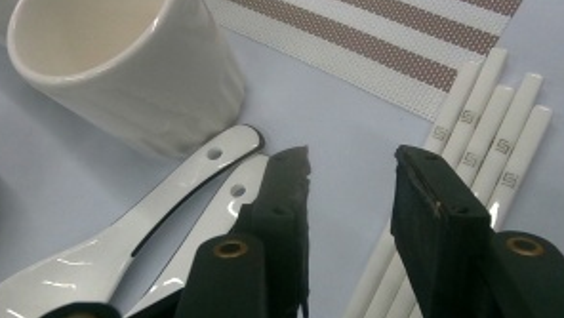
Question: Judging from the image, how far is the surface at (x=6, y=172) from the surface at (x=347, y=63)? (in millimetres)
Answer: 174 millimetres

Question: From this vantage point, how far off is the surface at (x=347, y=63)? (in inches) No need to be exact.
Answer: 7 inches

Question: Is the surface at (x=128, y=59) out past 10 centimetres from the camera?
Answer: yes

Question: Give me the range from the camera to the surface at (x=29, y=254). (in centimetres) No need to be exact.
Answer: 19 centimetres

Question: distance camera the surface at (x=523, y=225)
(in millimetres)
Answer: 138 millimetres

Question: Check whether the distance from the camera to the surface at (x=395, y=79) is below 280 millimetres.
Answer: yes

